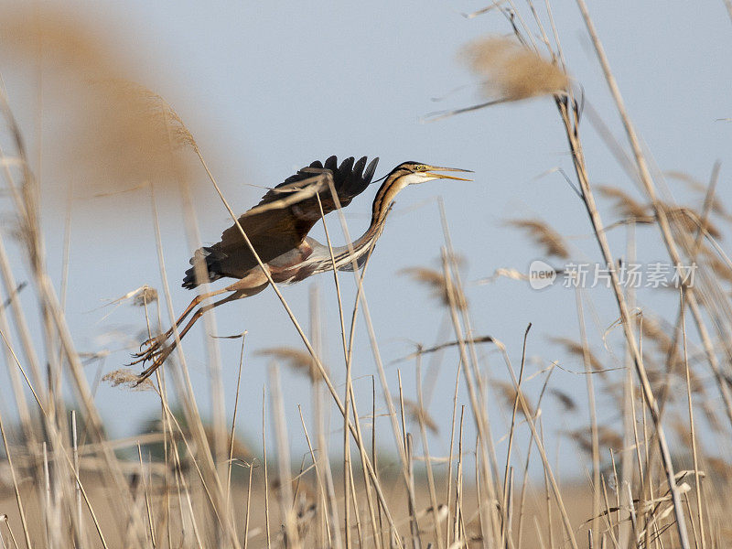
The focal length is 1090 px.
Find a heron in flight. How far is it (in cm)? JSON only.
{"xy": [288, 239], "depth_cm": 273.8}
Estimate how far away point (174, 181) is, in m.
1.987
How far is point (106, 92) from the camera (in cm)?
185.5
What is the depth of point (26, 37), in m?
1.880
